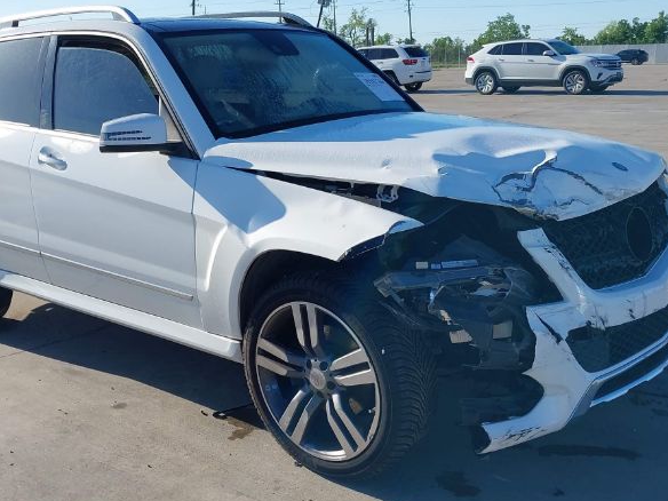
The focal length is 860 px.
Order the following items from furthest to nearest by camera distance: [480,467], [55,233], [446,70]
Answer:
[446,70], [55,233], [480,467]

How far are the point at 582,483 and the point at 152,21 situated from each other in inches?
119

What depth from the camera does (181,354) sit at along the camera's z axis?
16.7 ft

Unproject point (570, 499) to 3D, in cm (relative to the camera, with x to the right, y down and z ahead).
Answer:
(91, 96, 342)

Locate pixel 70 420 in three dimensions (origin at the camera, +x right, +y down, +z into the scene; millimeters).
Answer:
(-1310, 844, 4269)

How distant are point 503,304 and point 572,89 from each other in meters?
24.9

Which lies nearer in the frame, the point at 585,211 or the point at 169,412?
the point at 585,211

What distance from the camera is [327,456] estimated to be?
3569 millimetres

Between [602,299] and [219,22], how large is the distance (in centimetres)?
268

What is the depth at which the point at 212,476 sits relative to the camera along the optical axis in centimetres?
370

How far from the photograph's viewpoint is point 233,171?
375 centimetres

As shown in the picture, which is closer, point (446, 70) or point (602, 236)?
point (602, 236)

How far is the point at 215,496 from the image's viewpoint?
3.53 meters

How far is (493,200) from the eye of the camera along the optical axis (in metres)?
3.18

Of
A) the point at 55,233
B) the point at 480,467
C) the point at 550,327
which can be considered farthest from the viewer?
the point at 55,233

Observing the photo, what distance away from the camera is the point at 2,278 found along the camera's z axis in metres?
5.07

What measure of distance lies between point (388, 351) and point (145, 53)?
6.42ft

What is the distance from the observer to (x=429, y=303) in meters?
3.20

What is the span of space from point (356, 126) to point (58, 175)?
1.58 meters

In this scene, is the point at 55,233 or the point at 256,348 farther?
the point at 55,233

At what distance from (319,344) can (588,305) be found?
3.48 ft

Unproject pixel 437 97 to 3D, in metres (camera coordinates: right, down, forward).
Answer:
(3.38, -5.00, 28.34)

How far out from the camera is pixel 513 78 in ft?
90.1
